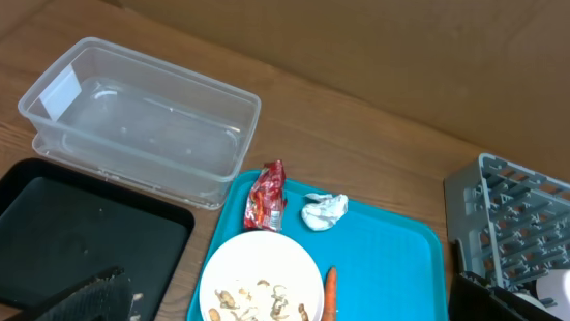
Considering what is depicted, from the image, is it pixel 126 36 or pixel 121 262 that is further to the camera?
pixel 126 36

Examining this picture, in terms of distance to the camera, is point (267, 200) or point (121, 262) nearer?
point (121, 262)

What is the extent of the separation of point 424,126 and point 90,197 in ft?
2.399

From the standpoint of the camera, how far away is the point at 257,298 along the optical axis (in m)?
0.488

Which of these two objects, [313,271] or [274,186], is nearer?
[313,271]

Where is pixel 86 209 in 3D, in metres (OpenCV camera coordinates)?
(-0.297, 0.074, 0.505)

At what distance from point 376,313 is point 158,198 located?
39.8cm

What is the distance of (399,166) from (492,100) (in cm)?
25.4

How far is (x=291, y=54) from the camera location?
0.769 m

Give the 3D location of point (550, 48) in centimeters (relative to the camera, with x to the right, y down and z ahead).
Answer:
(49.9, -21.1, 61.8)

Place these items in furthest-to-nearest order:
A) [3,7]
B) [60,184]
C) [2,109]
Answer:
[3,7], [2,109], [60,184]

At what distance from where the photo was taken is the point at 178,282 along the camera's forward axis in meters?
0.486

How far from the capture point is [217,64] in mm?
754

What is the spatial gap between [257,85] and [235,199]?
290 millimetres

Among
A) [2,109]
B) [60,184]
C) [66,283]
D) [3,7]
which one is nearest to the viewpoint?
[66,283]

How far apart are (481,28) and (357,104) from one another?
0.292m

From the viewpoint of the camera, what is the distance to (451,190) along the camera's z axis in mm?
707

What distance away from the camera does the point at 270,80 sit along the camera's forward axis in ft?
2.537

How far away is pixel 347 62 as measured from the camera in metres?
0.751

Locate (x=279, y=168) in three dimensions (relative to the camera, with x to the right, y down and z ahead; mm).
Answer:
(-9, 14, 588)

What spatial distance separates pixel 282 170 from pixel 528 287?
1.660ft

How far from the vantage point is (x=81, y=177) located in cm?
51.0

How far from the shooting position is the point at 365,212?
0.633m
